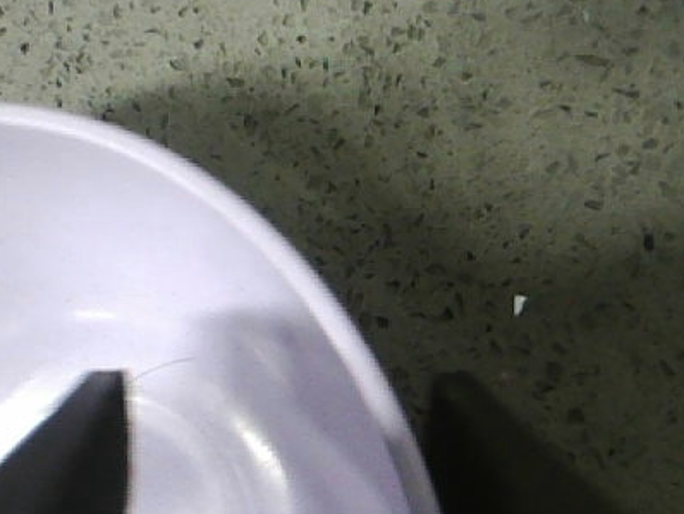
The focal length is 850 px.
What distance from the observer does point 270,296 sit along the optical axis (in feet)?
0.410

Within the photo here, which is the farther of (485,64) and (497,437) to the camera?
(485,64)

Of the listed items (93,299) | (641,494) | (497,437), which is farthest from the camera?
(93,299)

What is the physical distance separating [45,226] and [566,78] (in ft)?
0.298

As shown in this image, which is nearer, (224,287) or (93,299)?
(224,287)

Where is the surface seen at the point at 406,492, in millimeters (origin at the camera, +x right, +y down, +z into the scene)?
(8, 30, 110)

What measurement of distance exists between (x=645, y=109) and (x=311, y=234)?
59 mm

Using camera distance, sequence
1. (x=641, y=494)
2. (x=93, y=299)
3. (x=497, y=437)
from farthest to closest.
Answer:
(x=93, y=299), (x=641, y=494), (x=497, y=437)

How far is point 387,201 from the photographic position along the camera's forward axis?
14.9 centimetres

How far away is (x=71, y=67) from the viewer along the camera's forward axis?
0.163 meters

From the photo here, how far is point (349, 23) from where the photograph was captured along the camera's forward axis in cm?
15.7

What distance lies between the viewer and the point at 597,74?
0.474 feet

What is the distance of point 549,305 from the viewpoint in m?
0.142

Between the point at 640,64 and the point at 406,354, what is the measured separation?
61 millimetres

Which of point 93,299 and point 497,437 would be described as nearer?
point 497,437

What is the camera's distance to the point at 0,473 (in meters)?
0.085

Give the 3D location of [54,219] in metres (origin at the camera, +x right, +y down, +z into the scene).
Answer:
(-0.048, -0.006, 0.139)

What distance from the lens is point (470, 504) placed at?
91 millimetres

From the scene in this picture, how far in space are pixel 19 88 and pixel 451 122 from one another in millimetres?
85

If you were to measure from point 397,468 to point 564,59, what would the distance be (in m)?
0.074

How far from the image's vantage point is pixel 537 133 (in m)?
0.146

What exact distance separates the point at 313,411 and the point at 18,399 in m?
0.067

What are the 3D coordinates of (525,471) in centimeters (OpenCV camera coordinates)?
(1.9, 2.2, 9.2)
